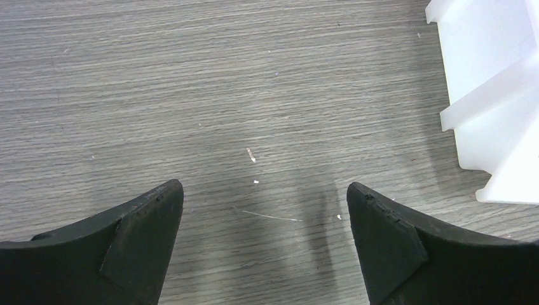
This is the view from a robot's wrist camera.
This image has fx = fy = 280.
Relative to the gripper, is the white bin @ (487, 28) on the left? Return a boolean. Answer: false
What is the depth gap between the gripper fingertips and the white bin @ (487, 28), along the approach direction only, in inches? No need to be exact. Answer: 3in
